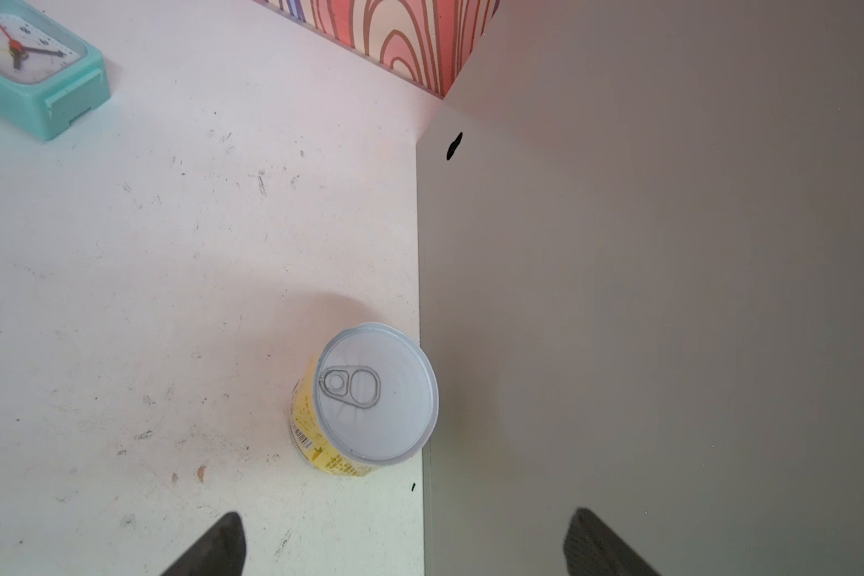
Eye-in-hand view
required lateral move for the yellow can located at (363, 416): left
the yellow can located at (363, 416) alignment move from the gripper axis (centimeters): left by 2 / down by 4
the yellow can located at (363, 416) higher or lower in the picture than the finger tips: higher
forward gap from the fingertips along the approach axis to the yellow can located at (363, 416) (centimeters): 9
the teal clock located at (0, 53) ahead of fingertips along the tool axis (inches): 8
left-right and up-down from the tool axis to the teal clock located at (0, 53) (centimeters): left by 23 / up by 12
